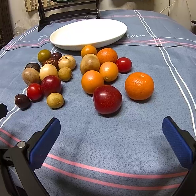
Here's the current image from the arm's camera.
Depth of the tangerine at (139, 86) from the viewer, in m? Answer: 0.170
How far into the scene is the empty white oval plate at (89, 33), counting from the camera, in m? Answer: 0.405
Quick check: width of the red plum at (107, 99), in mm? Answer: 38
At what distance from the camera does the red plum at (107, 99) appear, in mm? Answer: 154
